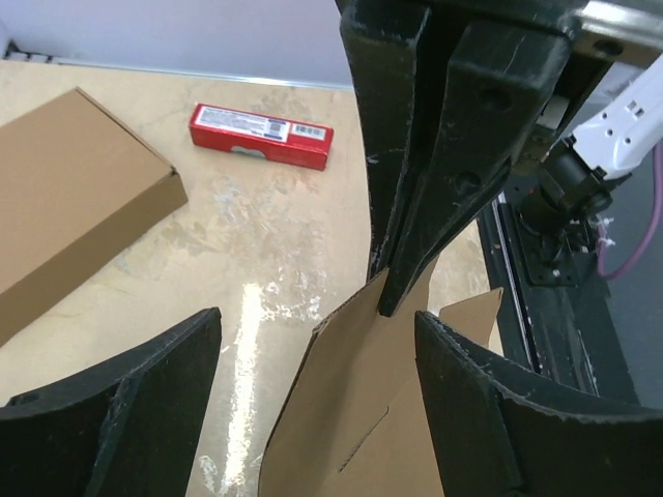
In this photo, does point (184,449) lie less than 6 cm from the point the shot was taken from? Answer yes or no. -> No
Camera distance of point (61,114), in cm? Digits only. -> 48
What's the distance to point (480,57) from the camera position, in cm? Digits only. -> 9
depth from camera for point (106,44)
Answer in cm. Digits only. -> 63
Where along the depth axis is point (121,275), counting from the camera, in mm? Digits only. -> 463
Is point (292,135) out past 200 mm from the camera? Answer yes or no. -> Yes
